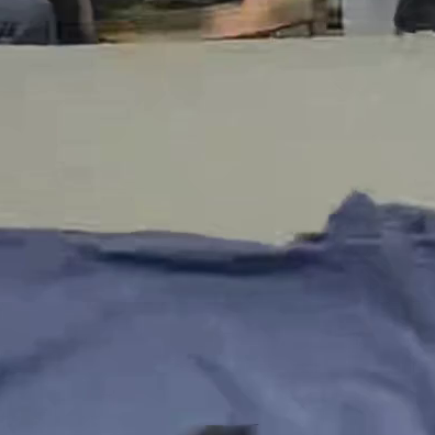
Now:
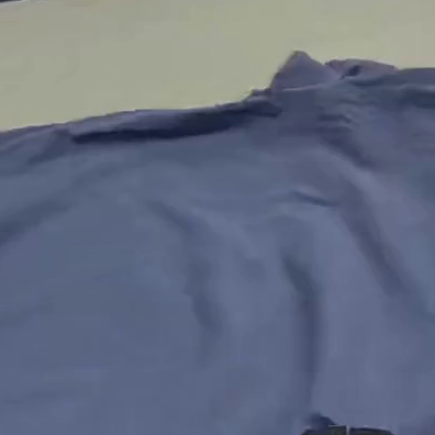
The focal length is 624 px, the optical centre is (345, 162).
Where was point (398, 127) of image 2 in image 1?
out of view
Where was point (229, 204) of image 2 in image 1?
[284, 374]
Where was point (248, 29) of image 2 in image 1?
[290, 137]
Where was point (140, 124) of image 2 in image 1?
[178, 250]
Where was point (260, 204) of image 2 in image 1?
[320, 379]
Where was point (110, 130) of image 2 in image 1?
[143, 251]
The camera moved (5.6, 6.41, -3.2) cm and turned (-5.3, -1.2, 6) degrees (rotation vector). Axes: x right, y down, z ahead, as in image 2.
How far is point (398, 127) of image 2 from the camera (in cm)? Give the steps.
Match in image 1: out of view, so can't triangulate
Depth by eye ≈ 41.1 cm
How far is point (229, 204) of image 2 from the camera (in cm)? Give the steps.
Match in image 1: (284, 374)
Lens distortion: too large to triangulate
Depth by eye ≈ 38.1 cm
